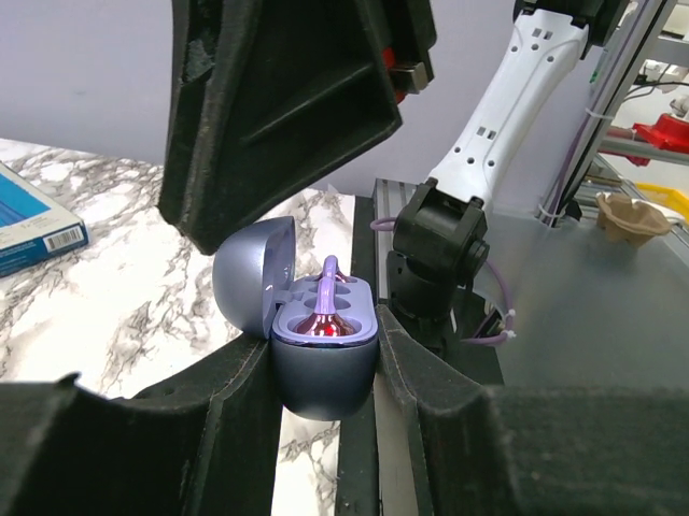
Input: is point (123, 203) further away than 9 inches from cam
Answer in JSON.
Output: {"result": true}
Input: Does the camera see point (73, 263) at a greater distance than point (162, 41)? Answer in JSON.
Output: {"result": false}
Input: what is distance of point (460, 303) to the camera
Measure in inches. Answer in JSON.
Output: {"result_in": 20.0}
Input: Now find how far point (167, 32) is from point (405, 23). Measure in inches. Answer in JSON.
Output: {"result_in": 22.7}
